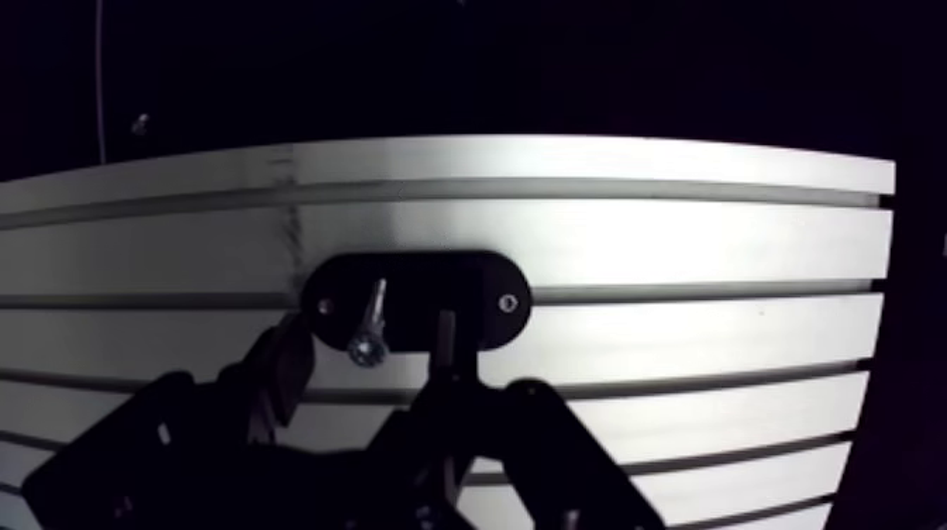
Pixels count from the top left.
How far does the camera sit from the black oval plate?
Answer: 239 mm
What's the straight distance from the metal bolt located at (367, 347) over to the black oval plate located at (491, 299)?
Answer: 65 mm
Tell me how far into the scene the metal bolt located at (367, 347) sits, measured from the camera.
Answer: 199 mm
